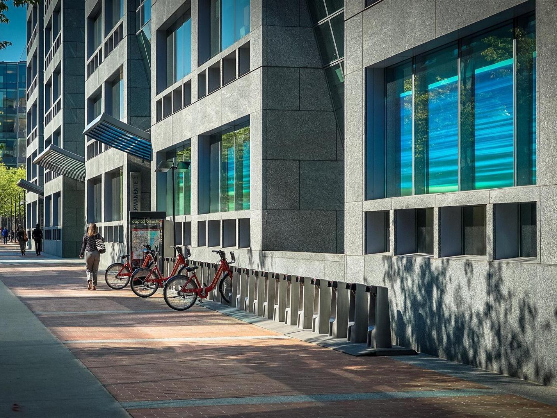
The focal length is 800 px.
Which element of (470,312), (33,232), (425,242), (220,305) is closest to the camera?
(470,312)

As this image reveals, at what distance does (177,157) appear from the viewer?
2651 centimetres

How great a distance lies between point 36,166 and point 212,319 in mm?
53545

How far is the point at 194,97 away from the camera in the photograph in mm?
23597

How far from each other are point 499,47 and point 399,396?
5137 millimetres

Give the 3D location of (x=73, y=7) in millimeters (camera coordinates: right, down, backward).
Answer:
(-11827, -11622, -45685)

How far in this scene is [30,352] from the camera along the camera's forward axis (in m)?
10.3

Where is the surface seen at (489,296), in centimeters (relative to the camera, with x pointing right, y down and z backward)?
(255, 106, -980)

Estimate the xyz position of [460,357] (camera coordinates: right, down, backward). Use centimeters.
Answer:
(230, 188, -1025)

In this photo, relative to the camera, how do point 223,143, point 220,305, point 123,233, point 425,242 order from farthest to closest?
point 123,233
point 223,143
point 220,305
point 425,242

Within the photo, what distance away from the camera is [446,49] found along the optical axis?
11807 mm

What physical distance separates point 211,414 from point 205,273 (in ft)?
38.1

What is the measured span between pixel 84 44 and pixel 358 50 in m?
35.1

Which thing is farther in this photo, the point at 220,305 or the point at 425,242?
the point at 220,305

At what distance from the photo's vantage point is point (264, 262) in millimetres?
17958

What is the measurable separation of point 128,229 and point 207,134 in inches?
329

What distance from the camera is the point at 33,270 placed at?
31222 mm

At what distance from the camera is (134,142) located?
29.0 m

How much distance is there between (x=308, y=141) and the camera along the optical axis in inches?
738

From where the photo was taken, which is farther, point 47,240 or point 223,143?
point 47,240

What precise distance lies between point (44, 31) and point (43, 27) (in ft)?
4.84

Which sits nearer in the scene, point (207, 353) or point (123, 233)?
point (207, 353)

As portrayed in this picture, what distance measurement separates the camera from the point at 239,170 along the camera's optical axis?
21069 millimetres
